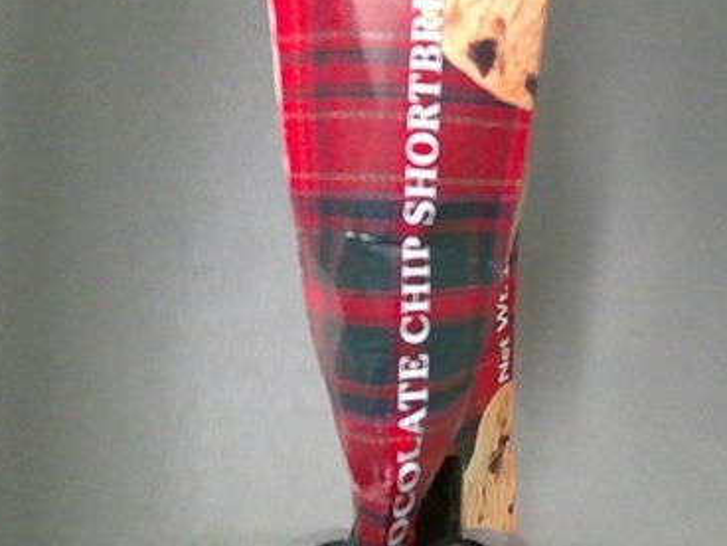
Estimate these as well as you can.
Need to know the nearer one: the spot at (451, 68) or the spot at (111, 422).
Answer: The spot at (451, 68) sits closer.
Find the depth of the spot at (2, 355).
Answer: Close to 0.397 metres.
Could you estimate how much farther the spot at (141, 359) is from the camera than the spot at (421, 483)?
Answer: Close to 0.282 metres.
